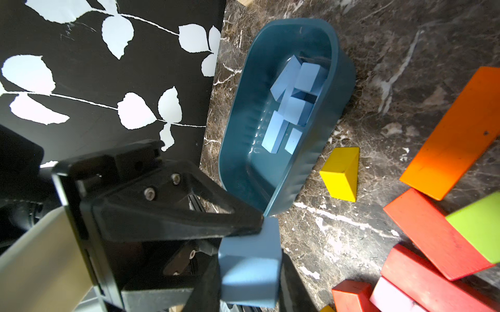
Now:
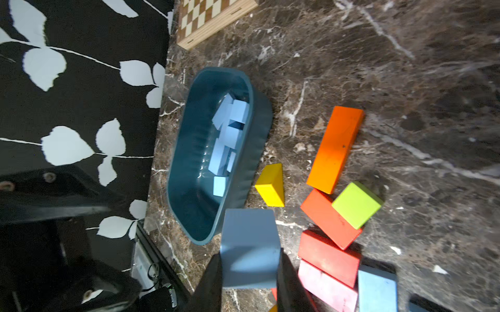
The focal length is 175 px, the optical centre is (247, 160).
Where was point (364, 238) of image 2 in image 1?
[493, 274]
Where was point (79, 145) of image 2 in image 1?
[145, 111]
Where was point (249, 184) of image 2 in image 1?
[310, 168]
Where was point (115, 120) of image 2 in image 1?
[173, 88]
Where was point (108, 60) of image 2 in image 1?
[169, 26]
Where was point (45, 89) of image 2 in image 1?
[118, 57]
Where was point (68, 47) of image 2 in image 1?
[135, 13]
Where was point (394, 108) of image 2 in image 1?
out of view
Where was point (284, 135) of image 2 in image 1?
[368, 111]
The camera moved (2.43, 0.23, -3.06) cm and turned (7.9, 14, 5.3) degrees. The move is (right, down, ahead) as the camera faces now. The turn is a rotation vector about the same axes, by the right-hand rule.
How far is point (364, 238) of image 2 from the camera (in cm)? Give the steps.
Same point in image 1: (493, 274)
Lens distortion: small, but non-square pixels can throw off triangulation
Estimated depth ≈ 18.1 cm
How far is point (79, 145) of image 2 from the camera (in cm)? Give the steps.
Same point in image 1: (145, 111)
Lens distortion: small
Without the rotation = (145, 111) rotated by (-7.9, -14, -5.3) degrees = (77, 142)
Shift in y = 142 - 145 = -3 px, too small to triangulate
Estimated depth ≈ 48.2 cm
